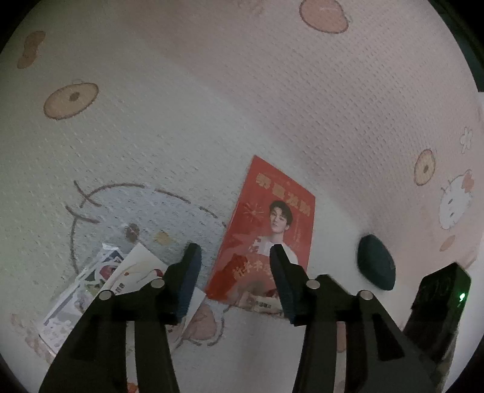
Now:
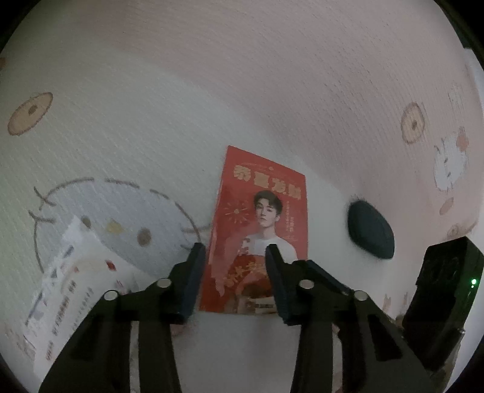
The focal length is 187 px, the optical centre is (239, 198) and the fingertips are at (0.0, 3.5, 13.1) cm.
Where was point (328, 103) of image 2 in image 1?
[352, 141]
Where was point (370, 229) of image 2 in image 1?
[376, 260]
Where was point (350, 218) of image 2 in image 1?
[360, 249]
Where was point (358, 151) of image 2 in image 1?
[374, 188]
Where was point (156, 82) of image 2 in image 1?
[201, 95]
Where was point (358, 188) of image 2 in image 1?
[370, 223]
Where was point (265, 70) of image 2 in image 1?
[301, 101]
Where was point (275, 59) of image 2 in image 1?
[311, 92]
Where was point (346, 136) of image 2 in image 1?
[365, 173]
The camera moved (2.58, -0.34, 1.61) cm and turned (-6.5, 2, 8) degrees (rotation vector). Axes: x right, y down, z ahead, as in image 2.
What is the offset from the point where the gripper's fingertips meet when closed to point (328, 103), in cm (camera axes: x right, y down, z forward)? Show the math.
In image 1: (352, 141)
Lens distortion: too large to triangulate
Depth ~ 20.7 cm
Right of the camera ~ 12.0 cm
Down from the camera ~ -12.8 cm
From the fingertips = (right, down, depth) - fingertips = (12.0, -12.8, 20.7) - (0.0, 3.5, 13.1) = (12.0, -16.3, 7.6) cm
Would closing now pinch that exact spot? no
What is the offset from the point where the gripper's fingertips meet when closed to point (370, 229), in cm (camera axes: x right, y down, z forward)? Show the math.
In image 1: (376, 260)
Lens distortion: too large to triangulate
Depth ~ 23.2 cm
Right of the camera ~ 20.1 cm
Down from the camera ~ 4.7 cm
From the fingertips = (right, down, depth) - fingertips = (20.1, 4.7, 23.2) - (0.0, 3.5, 13.1) = (20.1, 1.2, 10.1) cm
Would closing now pinch that exact spot? no
